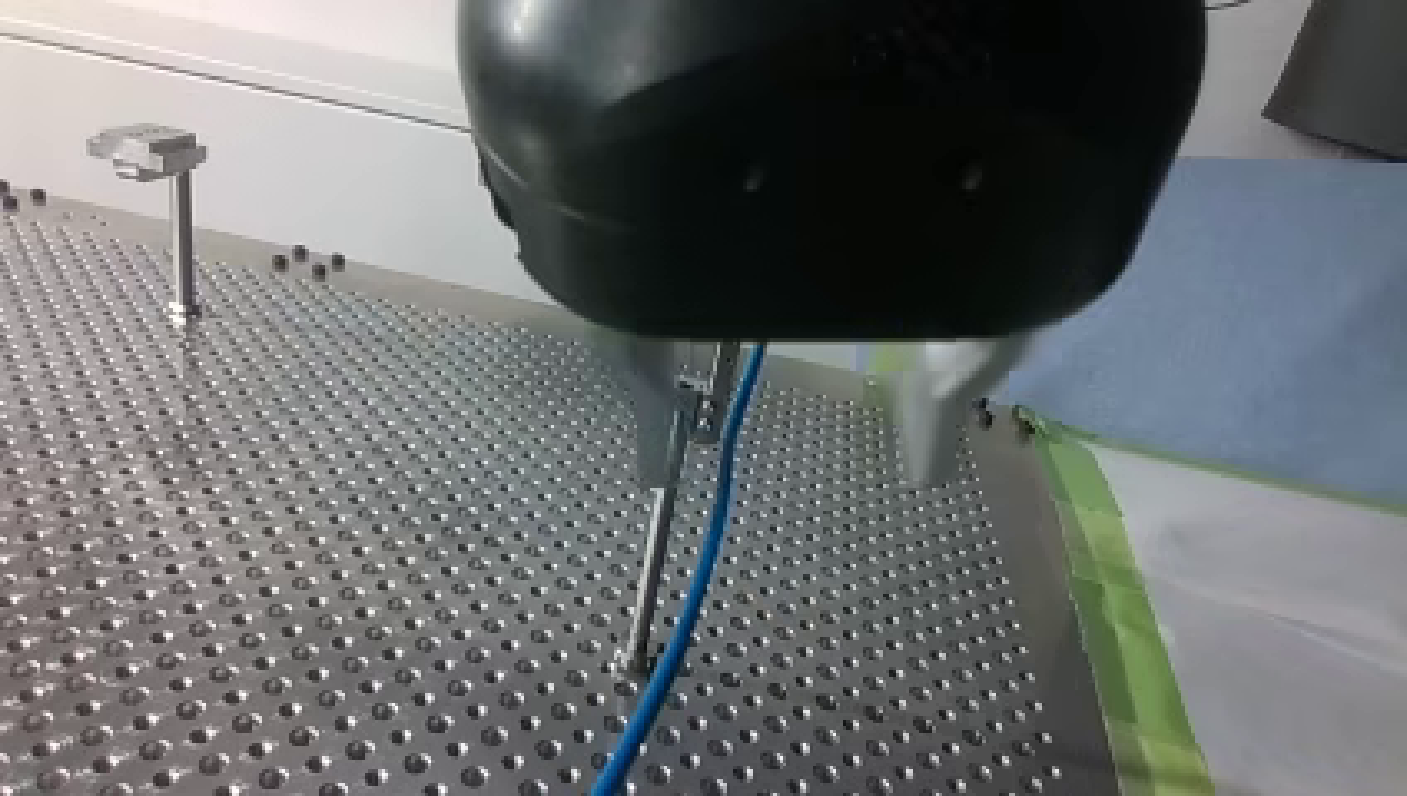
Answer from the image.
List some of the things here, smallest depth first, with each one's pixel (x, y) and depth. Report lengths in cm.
1. metal post: [635, 655], 40.6 cm
2. green tape: [1156, 751], 42.4 cm
3. metal clamp: [150, 150], 55.8 cm
4. metal post: [184, 306], 63.8 cm

